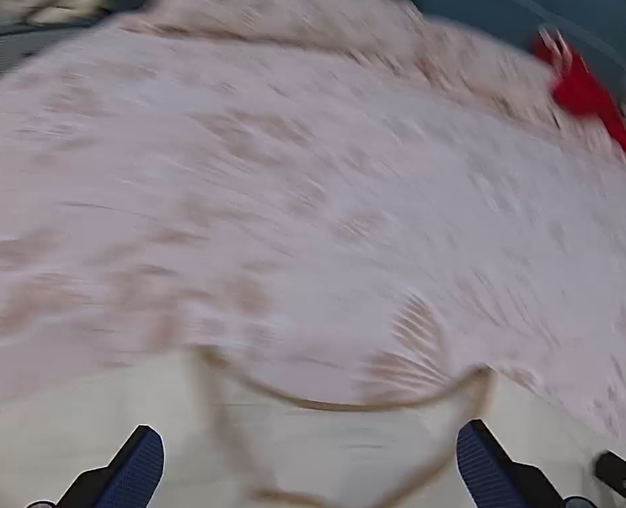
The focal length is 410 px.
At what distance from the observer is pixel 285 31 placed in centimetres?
84.3

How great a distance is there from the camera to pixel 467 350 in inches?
11.25

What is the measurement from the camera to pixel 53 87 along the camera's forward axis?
1.645 ft

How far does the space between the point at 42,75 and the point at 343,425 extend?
69.9 centimetres

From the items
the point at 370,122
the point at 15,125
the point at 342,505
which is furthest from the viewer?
the point at 370,122

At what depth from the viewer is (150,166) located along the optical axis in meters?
0.376

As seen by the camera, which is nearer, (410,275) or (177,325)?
(177,325)

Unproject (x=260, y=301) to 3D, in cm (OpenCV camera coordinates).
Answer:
(-3.6, 3.2, 27.9)

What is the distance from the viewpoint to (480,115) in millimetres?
812

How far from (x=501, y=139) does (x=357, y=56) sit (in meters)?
0.376

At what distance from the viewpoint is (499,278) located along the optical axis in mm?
365

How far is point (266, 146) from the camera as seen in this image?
45.2 cm

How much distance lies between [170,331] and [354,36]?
2.805 ft

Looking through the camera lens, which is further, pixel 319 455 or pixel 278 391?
pixel 278 391

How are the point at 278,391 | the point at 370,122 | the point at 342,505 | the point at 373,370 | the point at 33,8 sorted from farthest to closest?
the point at 33,8
the point at 370,122
the point at 373,370
the point at 278,391
the point at 342,505

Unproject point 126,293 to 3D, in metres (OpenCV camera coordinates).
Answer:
(-0.125, 0.023, 0.257)

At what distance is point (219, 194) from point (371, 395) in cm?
22.1

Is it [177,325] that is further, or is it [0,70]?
[0,70]

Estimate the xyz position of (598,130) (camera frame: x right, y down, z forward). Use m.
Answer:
(0.830, -0.398, 0.968)

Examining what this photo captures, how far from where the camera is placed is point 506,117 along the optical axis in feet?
2.922

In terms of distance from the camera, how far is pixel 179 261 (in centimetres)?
28.9

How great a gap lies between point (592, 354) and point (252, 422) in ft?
1.044

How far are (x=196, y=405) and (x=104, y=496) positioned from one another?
0.143 m
